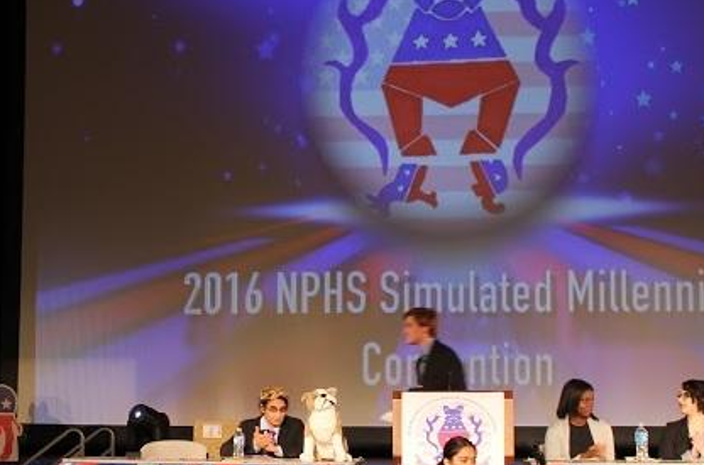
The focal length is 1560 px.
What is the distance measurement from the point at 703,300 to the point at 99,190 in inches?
179

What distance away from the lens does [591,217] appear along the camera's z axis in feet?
37.6

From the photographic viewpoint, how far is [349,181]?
1160 centimetres

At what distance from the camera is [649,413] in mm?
11288

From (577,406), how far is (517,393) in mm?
2324

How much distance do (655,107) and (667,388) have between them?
2028 mm

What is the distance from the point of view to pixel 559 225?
1146cm

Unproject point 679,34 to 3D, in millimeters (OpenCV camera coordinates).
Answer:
(2374, -1438, 11578)

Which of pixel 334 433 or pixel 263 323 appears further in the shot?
pixel 263 323

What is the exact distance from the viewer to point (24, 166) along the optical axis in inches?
472

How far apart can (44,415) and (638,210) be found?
463cm

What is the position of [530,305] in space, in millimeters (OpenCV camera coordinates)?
(1283, 525, 11370)

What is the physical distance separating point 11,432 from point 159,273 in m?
1.94

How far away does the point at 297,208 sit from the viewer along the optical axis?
11621 mm

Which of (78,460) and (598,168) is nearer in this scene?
(78,460)

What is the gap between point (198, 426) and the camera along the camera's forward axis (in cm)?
1090

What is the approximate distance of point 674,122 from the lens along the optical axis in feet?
37.7

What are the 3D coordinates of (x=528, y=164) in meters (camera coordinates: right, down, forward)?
(1.28, -0.49, 11.50)

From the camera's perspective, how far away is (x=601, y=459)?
8.56 m

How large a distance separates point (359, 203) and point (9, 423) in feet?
10.0
